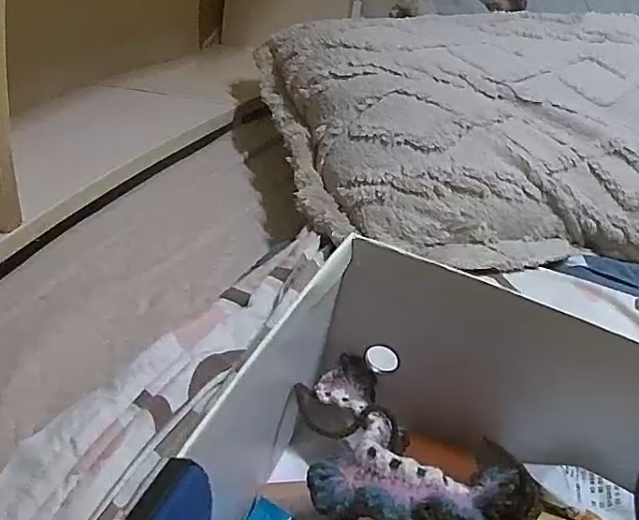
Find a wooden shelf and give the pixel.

[50, 40]

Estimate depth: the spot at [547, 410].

It's about 28.3 centimeters away.

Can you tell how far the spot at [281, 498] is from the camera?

Somewhere near 25.2 centimeters.

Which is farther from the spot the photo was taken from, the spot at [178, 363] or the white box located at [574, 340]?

The spot at [178, 363] is deeper.

